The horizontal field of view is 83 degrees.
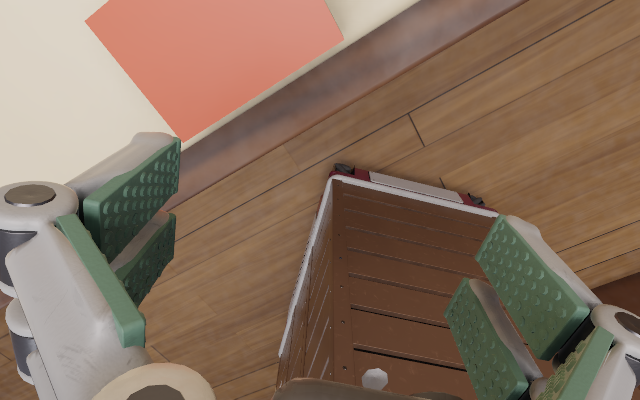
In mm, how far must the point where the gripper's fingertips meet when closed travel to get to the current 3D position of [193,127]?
158

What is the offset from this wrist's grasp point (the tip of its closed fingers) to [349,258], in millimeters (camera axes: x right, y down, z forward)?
(53, 98, 550)

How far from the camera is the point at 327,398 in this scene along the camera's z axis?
0.087ft

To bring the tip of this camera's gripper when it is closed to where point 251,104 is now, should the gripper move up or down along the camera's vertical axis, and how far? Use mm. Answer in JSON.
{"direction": "up", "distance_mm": 90}

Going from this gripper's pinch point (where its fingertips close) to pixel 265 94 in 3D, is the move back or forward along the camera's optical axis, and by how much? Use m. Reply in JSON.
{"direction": "forward", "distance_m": 0.148}

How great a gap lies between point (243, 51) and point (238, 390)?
1.795 meters

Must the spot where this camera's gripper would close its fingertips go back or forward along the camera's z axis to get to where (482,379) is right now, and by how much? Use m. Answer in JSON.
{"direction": "back", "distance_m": 0.018}

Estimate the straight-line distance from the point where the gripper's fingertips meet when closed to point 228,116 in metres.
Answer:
0.191

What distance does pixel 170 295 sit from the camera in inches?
55.76

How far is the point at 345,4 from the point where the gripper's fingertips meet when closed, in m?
0.187

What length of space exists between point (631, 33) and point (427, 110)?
53.9 centimetres

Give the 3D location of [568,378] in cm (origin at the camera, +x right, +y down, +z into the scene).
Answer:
(4.7, 3.4, 6.8)

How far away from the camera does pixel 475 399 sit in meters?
0.481

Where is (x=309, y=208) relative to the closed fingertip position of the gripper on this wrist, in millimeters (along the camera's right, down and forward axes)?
(-38, 15, 1078)

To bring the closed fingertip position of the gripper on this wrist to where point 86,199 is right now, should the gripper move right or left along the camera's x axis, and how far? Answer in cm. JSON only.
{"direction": "left", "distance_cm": 5.4}

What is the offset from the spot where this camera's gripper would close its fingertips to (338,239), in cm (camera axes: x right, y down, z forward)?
(3.4, 6.6, 59.4)

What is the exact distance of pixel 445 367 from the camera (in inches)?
20.73

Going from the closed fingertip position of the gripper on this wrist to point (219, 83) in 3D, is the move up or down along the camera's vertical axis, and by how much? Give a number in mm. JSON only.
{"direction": "up", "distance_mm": 89}

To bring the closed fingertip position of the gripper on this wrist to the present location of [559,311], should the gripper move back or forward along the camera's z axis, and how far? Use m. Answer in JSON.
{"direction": "back", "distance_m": 0.042}

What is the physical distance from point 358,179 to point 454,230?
0.281 meters
